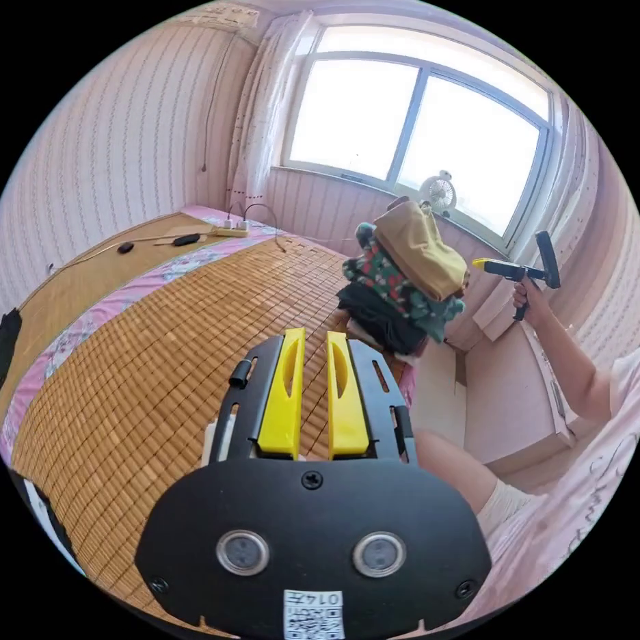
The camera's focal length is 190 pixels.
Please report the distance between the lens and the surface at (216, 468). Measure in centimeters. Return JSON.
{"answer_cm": 4.3}
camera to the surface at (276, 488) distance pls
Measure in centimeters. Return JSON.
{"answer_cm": 4.1}
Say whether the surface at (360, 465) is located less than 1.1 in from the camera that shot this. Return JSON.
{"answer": false}
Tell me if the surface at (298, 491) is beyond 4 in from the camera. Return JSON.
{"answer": false}
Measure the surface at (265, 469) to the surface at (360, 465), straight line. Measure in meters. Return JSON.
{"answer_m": 0.029}
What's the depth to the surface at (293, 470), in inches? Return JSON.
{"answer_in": 1.8}
